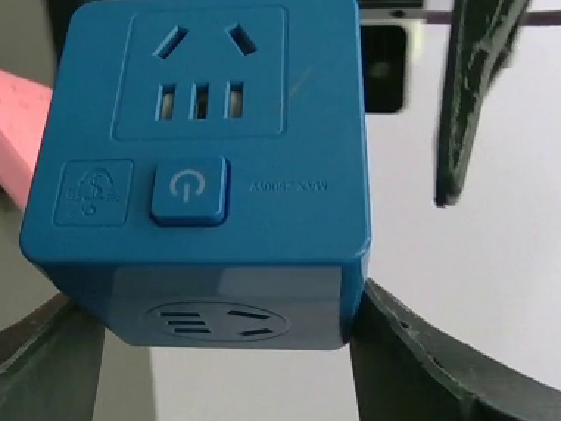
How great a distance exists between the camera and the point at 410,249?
69.8 cm

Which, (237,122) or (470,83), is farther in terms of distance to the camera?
(470,83)

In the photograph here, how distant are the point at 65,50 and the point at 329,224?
0.200 feet

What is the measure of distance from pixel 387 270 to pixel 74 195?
2.055ft

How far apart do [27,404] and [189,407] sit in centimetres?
65.8

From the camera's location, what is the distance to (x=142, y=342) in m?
0.140

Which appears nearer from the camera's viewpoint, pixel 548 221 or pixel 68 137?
pixel 68 137

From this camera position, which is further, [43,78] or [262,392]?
[262,392]

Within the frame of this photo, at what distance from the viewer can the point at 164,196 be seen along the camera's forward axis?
92 millimetres

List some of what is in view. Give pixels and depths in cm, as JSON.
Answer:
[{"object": "cube", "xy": [199, 150], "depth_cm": 9.8}]

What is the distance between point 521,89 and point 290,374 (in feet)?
1.455

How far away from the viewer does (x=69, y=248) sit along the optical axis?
3.64 inches

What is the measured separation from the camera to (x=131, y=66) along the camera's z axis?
0.342 feet

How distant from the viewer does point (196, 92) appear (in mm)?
103

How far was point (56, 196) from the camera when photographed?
96 mm

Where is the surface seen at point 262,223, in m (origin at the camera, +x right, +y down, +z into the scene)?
(-0.003, 0.002, 0.092)

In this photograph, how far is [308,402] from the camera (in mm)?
681

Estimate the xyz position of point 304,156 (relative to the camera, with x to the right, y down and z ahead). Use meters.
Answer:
(0.004, -0.009, 0.096)
